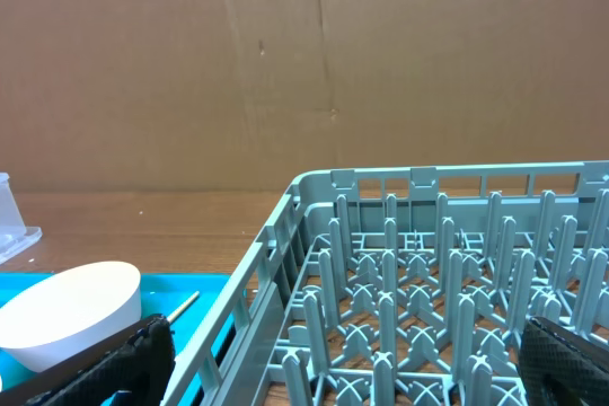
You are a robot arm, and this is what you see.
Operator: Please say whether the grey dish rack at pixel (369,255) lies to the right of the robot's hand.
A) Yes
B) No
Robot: A
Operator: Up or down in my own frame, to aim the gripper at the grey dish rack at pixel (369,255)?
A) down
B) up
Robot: A
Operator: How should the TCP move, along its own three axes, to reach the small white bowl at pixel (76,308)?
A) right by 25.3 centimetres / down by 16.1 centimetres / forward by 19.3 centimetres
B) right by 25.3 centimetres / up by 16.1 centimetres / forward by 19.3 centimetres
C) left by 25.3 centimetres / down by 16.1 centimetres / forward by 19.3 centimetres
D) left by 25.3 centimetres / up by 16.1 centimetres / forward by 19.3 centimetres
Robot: C
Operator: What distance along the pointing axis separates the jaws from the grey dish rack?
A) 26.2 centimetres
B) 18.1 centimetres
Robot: A
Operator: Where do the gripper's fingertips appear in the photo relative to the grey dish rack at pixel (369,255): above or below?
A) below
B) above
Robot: A
